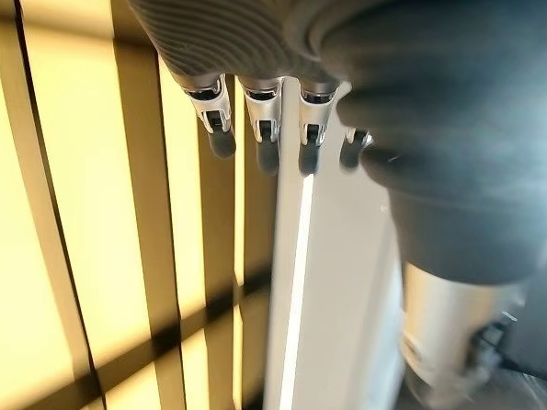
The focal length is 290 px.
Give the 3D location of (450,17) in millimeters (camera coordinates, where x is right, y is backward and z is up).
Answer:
(27, -45, 29)

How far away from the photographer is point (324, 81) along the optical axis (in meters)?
0.114

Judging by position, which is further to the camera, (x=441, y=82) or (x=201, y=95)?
(x=201, y=95)

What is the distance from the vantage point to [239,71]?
0.093 m

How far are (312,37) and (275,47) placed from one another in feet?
0.055

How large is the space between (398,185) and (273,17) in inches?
1.89

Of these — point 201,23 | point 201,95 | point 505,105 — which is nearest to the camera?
point 505,105

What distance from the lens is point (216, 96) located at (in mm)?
133

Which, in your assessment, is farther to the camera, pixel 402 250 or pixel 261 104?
pixel 261 104

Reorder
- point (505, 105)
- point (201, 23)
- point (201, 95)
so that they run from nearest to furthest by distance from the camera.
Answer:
point (505, 105) → point (201, 23) → point (201, 95)

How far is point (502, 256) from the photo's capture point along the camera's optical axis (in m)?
0.069

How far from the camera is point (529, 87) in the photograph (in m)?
0.048

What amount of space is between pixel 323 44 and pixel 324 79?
46mm

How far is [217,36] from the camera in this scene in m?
0.077

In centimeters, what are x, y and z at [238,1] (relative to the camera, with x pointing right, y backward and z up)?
(-0.8, -6.8, 4.6)

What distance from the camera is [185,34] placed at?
7.9 centimetres

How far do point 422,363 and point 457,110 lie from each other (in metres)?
0.091

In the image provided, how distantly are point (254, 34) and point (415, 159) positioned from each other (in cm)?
5.0

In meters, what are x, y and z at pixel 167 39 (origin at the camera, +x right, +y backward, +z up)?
(-0.029, -0.082, 0.045)

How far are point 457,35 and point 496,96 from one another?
0.043 ft

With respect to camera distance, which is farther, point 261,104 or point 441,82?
point 261,104

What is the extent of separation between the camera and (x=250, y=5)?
0.220 feet

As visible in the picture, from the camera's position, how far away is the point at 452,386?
0.325 feet
